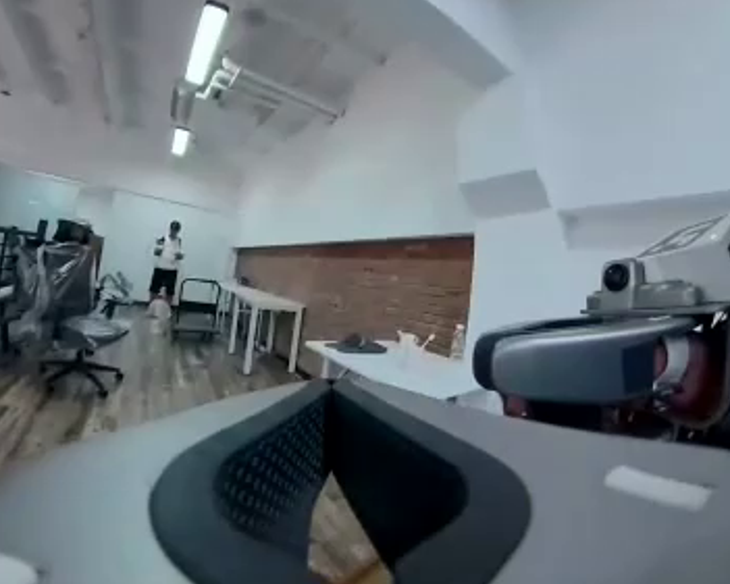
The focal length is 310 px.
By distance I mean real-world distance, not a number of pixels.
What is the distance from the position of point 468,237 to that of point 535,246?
0.54m

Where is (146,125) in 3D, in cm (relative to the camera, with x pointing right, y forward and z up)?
(-389.6, 426.2, 286.9)

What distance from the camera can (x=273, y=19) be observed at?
2.04m

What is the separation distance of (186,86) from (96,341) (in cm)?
259.5

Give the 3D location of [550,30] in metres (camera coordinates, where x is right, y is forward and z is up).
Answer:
(1.014, 1.167, 1.281)

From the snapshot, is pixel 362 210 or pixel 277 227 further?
pixel 277 227

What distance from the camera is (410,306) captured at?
2192 millimetres

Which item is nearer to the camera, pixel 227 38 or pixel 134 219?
pixel 227 38

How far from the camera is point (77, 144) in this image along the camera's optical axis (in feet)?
12.20

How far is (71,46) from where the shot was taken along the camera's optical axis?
7.133 ft

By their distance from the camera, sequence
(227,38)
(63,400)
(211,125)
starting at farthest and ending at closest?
(211,125) → (227,38) → (63,400)

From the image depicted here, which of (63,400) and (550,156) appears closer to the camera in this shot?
(550,156)

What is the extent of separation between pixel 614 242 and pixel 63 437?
9.372ft

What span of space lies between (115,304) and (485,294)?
8.772ft

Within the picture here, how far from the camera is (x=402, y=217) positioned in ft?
6.92

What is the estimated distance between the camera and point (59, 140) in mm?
3510

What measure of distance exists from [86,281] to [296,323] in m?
2.09

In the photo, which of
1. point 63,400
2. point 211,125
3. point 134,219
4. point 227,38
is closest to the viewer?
point 63,400

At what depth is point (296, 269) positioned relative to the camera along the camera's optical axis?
364.9 cm

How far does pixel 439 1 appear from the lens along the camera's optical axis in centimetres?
89.1

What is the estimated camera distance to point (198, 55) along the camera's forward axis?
1968 millimetres

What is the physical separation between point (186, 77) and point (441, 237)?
9.346 ft

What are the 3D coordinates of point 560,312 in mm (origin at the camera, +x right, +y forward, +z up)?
(859, 1313, -115)
